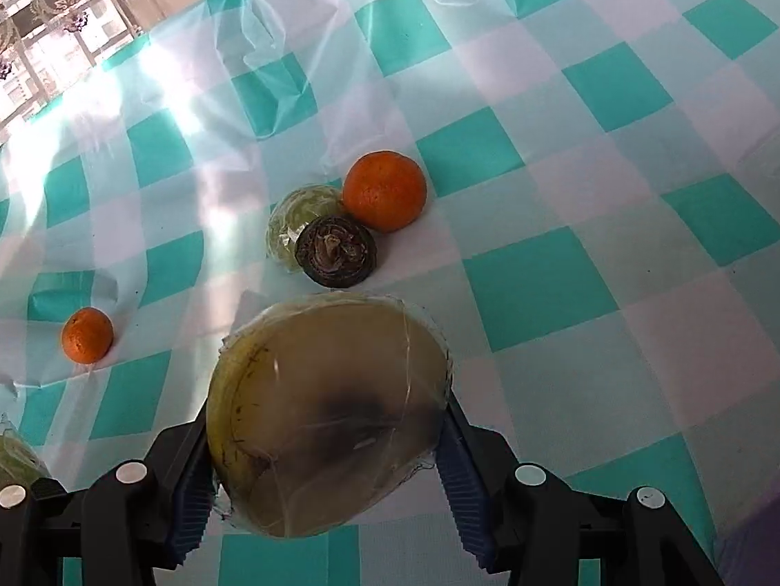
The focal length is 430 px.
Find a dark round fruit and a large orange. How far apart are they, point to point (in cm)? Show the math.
Dark round fruit: at (334, 250), depth ≈ 20.0 cm
Large orange: at (384, 184), depth ≈ 21.2 cm
Offset in the image plane ≈ 4.3 cm
Depth offset = 21.2 - 20.0 = 1.2 cm
Straight-line distance = √(offset in the image plane² + depth offset²) = √(4.3² + 1.2²) = 4.5 cm
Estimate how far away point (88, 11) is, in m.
0.802
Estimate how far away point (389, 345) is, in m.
0.093
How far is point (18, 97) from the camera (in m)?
0.908
